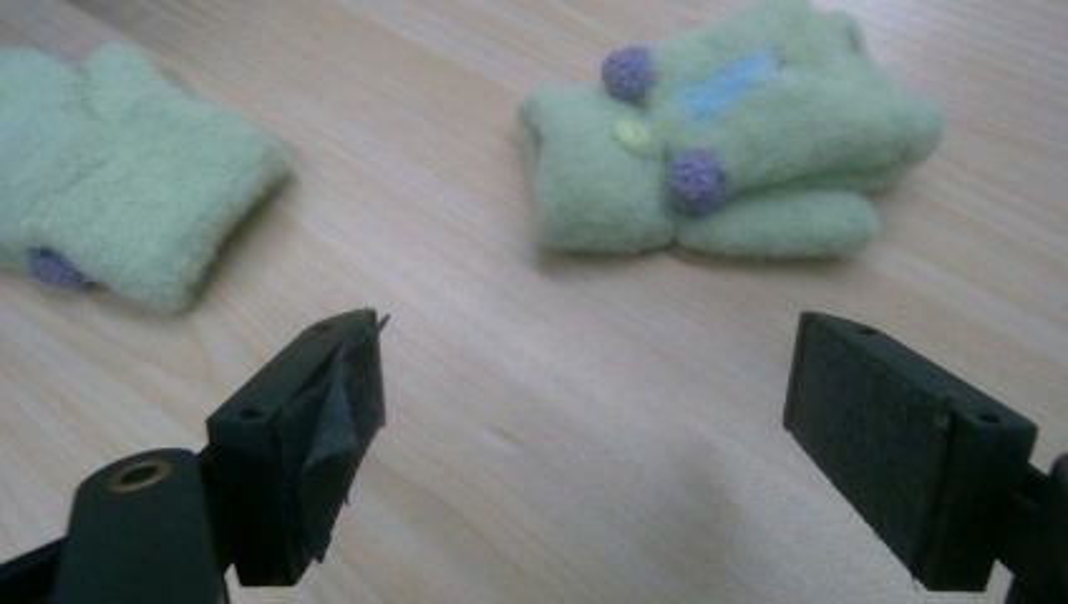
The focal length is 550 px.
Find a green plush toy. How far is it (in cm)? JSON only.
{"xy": [746, 124], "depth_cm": 13.9}
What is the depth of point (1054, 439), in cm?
12.4
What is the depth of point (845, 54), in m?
0.152
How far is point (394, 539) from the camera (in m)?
0.121
